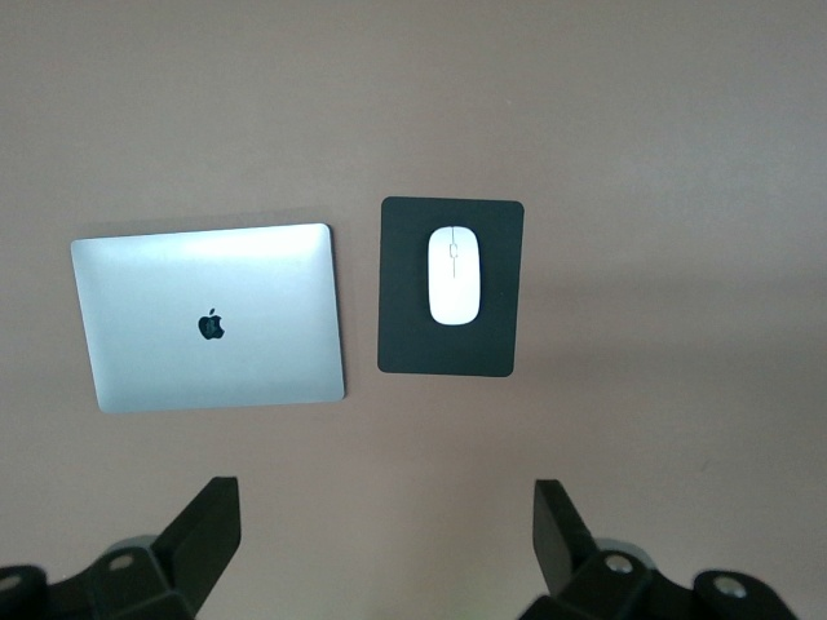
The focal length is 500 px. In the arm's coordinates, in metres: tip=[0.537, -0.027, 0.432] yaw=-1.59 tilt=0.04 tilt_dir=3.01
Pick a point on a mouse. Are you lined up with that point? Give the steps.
Mouse: pixel (452, 246)
Spot straight below the gripper: (411, 320)
Offset right in the picture ≈ 0.048 m
Offset up in the picture ≈ 0.086 m
Picture right, in the arm's axes = (cos(yaw), sin(yaw)) = (cos(-1.59), sin(-1.59)) = (-0.019, -1.000)
Picture up, in the arm's axes = (-sin(yaw), cos(yaw)) = (1.000, -0.019)
Move = offset right * picture right + offset up * picture up = 0.048 * (-0.019, -1.000) + 0.086 * (1.000, -0.019) = (0.085, -0.050) m
Goal = tip + move = (0.537, -0.027) + (0.085, -0.050) = (0.622, -0.077) m
Distance to move = sqrt(0.085^2 + (-0.050)^2) = 0.099 m
Lined up (within 0.02 m)? 0.099 >= 0.02, so no
